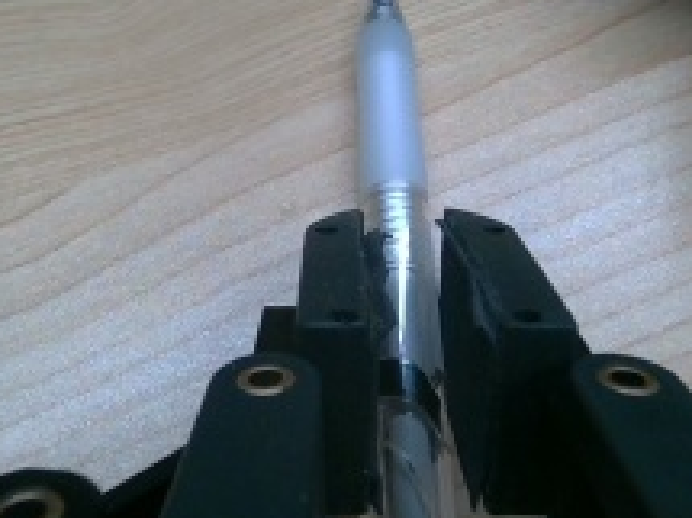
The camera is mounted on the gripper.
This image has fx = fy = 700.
What depth would a depth sensor at the camera report for point (461,120), in m? Reply in plain English. Answer: Point (461,120) appears at a camera distance of 0.133 m.
Looking at this photo, what's the depth of the translucent white pen at (387,120), in m? Reply in plain English. Answer: Measured from the camera, the translucent white pen at (387,120) is 0.110 m away.
Is point (593,384) nearer the camera than point (671,114) is? Answer yes or no. Answer: Yes
Tell me how far into the scene point (371,27) sits, measured from the camera. Measure in m. Reply in plain English. Answer: Along the camera's viewing axis, point (371,27) is 0.135 m out.
I'd like the distance from the camera to point (82,242). Measure in m. Reply in plain English. Answer: The range from the camera to point (82,242) is 0.122 m.
Compute the depth of point (336,62) in camera coordinates. Measure in m. Reply in plain English. Answer: Point (336,62) lies at roughly 0.141 m from the camera.
Camera distance of point (136,339), in m? Reply in plain English. Answer: The estimated depth of point (136,339) from the camera is 0.113 m.
